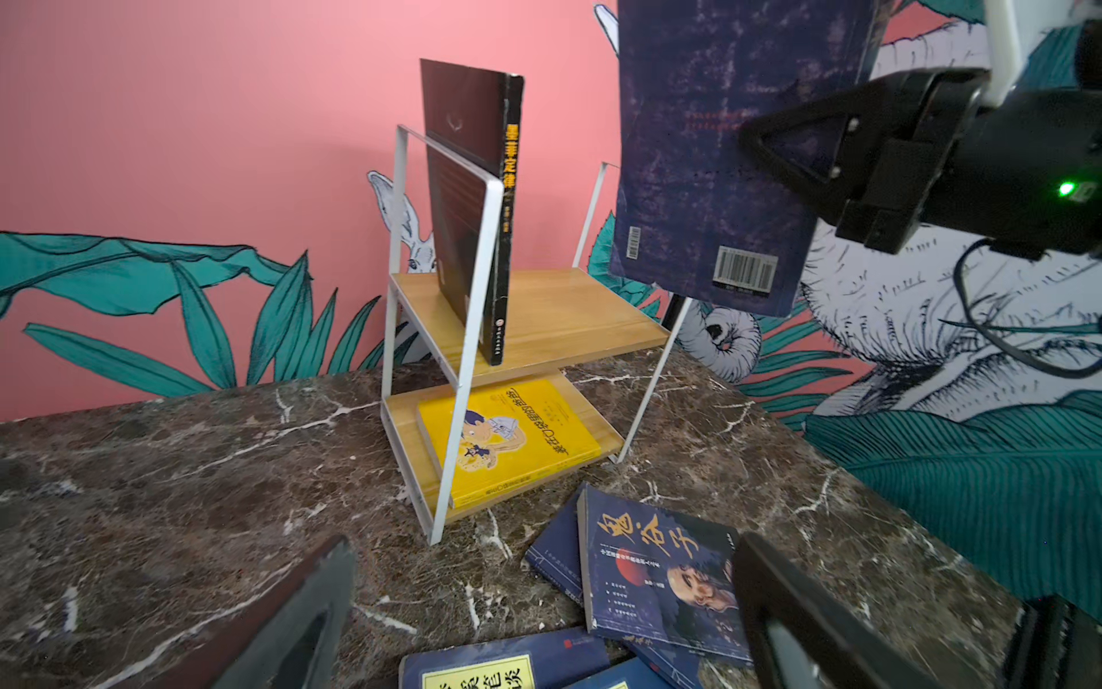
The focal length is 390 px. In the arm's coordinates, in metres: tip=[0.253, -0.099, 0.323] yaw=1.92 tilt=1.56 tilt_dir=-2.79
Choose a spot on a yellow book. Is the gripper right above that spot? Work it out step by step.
Yellow book: pixel (507, 435)
Where the gripper would land: below the image
Gap right in the image ≈ 0.015 m
Gap up in the image ≈ 0.329 m
Image right, in the arm's axes = (cos(yaw), sin(yaw)) = (cos(1.92), sin(1.92)) = (-0.342, 0.940)
Image up, in the arm's axes = (-sin(yaw), cos(yaw)) = (-0.940, -0.342)
Move = gap right × image right + gap up × image up = 0.015 × (-0.342, 0.940) + 0.329 × (-0.940, -0.342) = (-0.314, -0.098) m
Goal = tip + move = (0.253, -0.099) + (-0.314, -0.098) = (-0.061, -0.197) m
Length of the move = √((-0.314)² + (-0.098)²) = 0.329 m
Lined up (within 0.02 m)? 0.329 ≥ 0.02, so no
